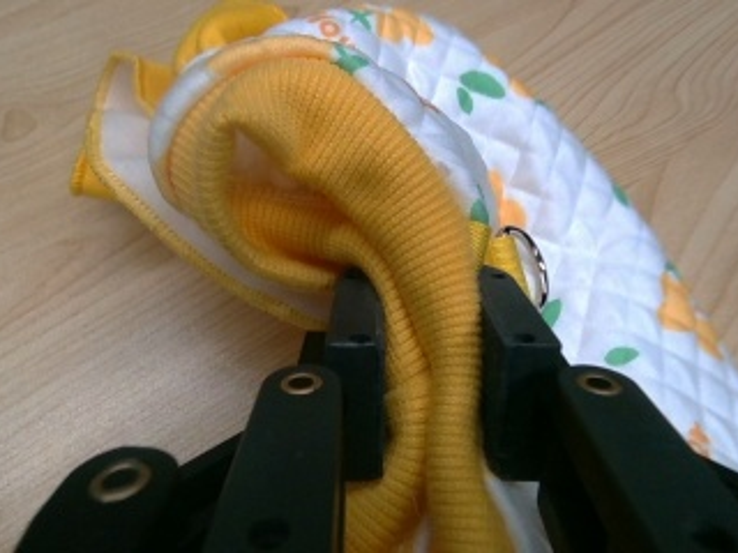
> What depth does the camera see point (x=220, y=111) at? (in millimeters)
86 mm
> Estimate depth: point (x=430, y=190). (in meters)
0.089 m
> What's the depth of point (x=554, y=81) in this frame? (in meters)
0.223 m
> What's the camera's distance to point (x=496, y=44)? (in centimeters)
23.1 cm
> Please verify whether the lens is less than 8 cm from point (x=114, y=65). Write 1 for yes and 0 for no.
0
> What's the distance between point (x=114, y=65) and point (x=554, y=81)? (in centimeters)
17.9 cm
